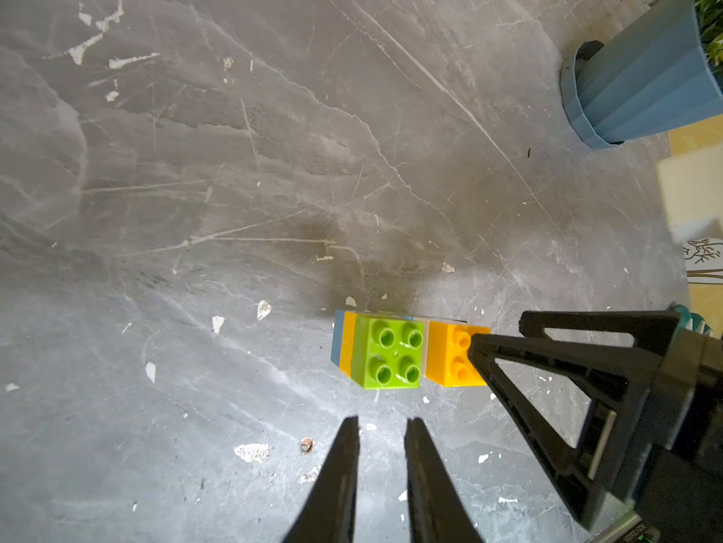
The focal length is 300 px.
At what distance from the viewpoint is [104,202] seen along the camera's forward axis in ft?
0.626

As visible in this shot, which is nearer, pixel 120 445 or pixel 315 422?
pixel 120 445

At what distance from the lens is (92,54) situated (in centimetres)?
19.3

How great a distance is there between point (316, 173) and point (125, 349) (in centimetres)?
16.6

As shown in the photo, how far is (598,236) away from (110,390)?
20.07 inches

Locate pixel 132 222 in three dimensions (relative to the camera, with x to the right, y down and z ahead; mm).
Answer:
(-141, -29, 196)

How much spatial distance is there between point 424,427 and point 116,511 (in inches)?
8.00

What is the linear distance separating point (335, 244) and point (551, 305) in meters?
0.263

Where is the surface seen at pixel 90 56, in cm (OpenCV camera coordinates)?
(-16.6, -12.3, 19.3)

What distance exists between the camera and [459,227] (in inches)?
11.57

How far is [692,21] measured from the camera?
0.840 ft

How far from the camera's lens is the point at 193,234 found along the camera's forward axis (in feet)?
0.681

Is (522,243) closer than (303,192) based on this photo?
No

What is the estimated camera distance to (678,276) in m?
0.458

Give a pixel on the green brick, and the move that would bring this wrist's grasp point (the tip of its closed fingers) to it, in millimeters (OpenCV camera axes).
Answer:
(387, 352), offset (9, -7, 70)

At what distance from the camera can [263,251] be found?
0.223 metres

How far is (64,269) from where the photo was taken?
0.598 feet

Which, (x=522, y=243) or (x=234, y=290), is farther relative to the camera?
(x=522, y=243)

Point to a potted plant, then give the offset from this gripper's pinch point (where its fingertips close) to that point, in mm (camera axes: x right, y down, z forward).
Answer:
(637,84), offset (294, -238, 209)
